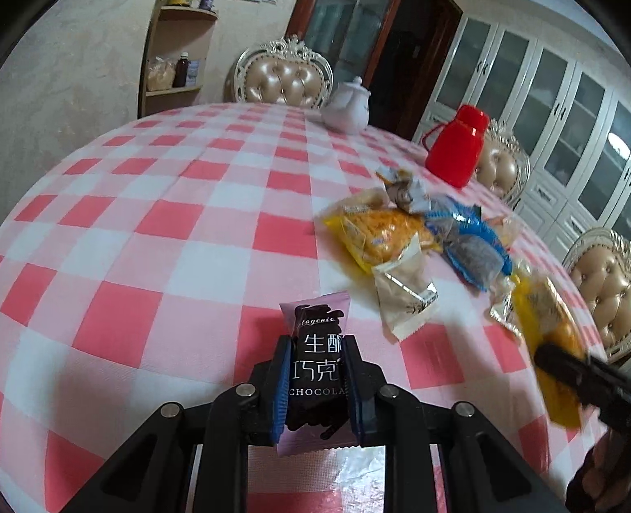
Tell me how far it is between the spot at <407, 376> and the spot at <430, 80>. Use cm. Just the number. -> 229.5
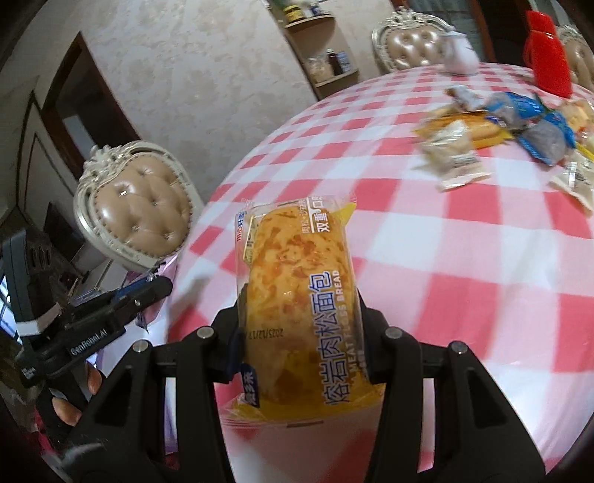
Tell me how far it is between the spot at <128, 109> and the spot at <355, 80>. Use cm. Just the number. -> 131.5
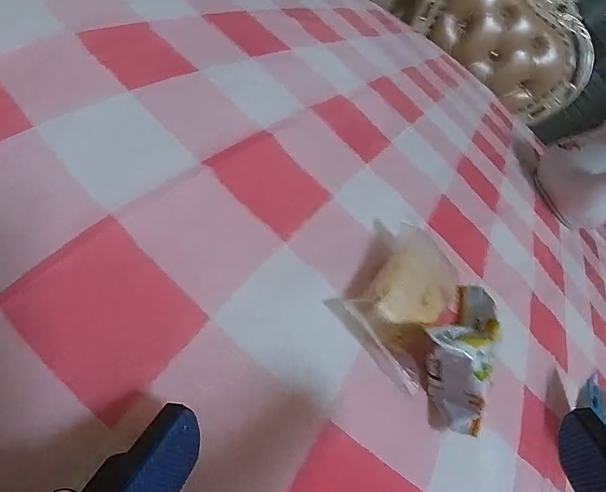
Tell me how far it is between the spot at <155, 461> and the spot at <412, 288>. Use cm. Just the number. -> 14.2
